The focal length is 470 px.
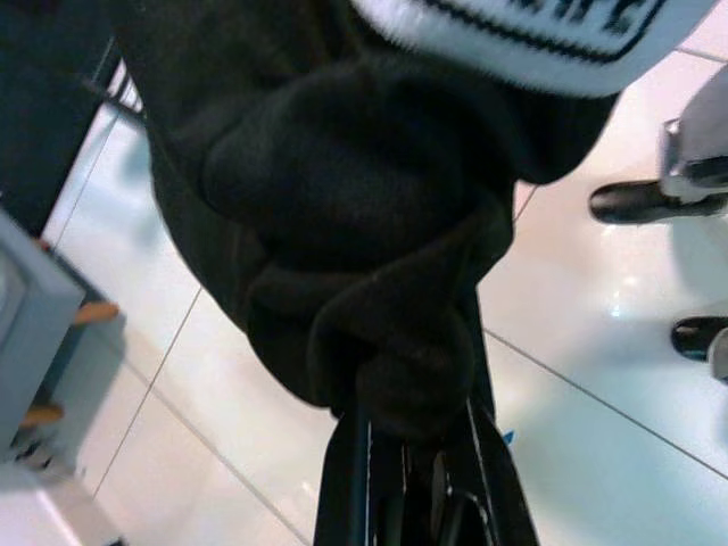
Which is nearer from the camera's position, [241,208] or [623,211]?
[241,208]

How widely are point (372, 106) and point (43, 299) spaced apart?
1.056 metres

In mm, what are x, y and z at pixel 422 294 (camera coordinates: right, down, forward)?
(8, 3, 67)

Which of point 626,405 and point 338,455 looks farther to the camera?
point 626,405

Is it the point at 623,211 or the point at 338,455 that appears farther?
the point at 623,211

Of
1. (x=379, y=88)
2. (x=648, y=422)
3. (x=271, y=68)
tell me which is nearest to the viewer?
(x=379, y=88)

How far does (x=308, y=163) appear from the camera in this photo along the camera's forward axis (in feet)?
0.223

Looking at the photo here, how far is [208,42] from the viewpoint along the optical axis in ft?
0.273

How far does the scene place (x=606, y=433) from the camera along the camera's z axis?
0.704m

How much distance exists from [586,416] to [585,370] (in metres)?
0.073

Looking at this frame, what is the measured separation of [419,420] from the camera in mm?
73

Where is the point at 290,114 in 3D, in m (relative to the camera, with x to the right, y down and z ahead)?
(-0.011, -0.023, 0.067)

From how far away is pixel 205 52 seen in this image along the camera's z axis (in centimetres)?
8.4

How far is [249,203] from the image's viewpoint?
7.4 cm

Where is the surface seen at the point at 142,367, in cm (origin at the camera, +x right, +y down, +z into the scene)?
(-51.3, 22.2, 104.7)

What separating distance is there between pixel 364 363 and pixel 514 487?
0.098ft

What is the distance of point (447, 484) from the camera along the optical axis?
6.9 centimetres

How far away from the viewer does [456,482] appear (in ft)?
0.225

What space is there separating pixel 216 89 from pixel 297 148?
27 millimetres

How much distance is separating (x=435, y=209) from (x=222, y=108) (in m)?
0.043

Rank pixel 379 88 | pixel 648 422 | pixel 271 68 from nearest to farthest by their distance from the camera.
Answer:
pixel 379 88 → pixel 271 68 → pixel 648 422

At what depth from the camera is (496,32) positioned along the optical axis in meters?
0.067
